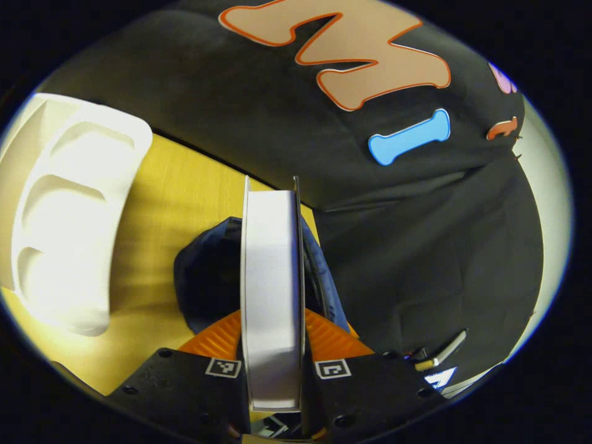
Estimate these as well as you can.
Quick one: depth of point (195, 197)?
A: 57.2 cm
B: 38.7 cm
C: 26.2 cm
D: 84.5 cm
B
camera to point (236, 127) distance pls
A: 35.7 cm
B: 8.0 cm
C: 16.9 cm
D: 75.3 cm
A
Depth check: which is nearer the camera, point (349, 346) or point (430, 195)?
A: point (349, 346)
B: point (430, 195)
A
